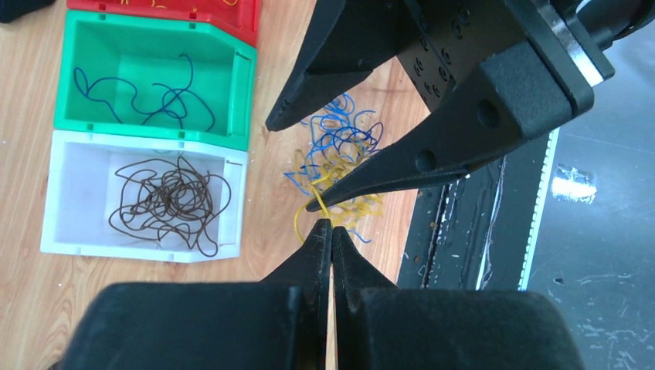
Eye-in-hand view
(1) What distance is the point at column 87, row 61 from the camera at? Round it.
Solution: Approximately 0.35 m.
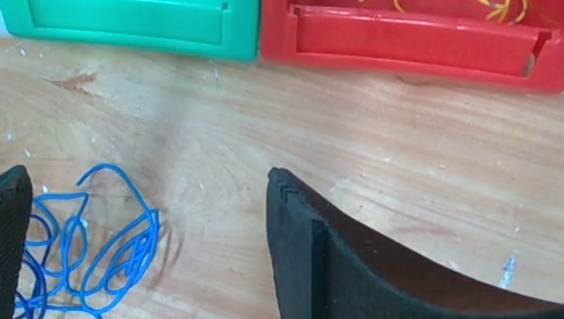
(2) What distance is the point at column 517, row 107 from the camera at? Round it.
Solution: Approximately 0.28 m.
